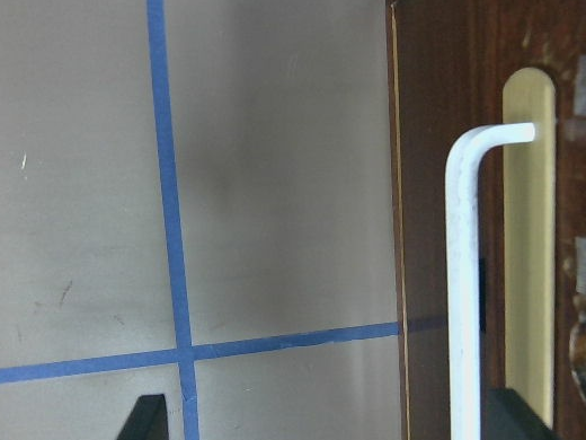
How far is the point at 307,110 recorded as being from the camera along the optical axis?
1.121ft

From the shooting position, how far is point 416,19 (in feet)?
0.990

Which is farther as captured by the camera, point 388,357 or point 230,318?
point 388,357

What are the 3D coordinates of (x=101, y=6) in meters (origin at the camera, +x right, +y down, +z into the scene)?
(-0.114, -0.127, 0.308)

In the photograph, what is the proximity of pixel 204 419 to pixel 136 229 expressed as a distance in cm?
13.9

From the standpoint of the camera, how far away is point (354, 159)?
0.353 meters

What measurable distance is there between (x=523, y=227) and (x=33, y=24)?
0.286 meters

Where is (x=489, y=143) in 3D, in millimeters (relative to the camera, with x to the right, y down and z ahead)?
(74, -29, 200)

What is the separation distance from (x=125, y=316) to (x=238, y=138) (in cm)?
13.7

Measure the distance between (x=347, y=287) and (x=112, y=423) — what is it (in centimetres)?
18.3

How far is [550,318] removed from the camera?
7.97 inches

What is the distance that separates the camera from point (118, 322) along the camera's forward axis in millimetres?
337

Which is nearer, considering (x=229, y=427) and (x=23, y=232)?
(x=23, y=232)

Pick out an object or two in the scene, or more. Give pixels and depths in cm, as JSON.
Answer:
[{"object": "drawer", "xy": [432, 226], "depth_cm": 31.2}]

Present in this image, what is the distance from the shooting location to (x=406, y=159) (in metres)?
0.334

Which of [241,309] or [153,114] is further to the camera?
[241,309]

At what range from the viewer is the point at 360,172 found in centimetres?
35.5

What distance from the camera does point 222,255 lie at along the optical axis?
344 mm
